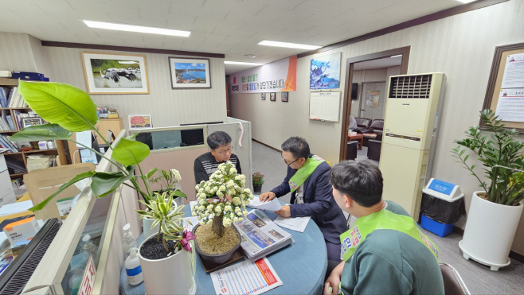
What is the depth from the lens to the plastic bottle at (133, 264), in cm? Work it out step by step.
Edges: (129, 249), (136, 285)
Actual size across the line of sight ≈ 15.4 cm
Size in pixels = √((136 − 129)² + (285 − 249)²) = 37 px
Focal length ≈ 220 px
Distance = focal length × actual size / size in pixels = 220 × 15.4 / 37 = 91.6 cm
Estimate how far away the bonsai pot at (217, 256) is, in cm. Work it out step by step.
Edges: (194, 244), (240, 244)
Actual size across the line of sight ≈ 21.3 cm
Size in pixels = 240 − 194 = 46 px
Distance = focal length × actual size / size in pixels = 220 × 21.3 / 46 = 101.9 cm
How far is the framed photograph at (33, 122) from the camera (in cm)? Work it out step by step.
Edges: (21, 124), (43, 120)
Actual size across the line of sight ≈ 33.0 cm
Size in pixels = √((43 − 21)² + (124 − 120)²) = 22 px
Distance = focal length × actual size / size in pixels = 220 × 33.0 / 22 = 330.0 cm
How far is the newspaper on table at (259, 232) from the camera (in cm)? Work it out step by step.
Edges: (245, 255), (289, 233)
Actual size across the line of sight ≈ 27.0 cm
Size in pixels = √((289 − 245)² + (255 − 233)²) = 49 px
Distance = focal length × actual size / size in pixels = 220 × 27.0 / 49 = 121.2 cm
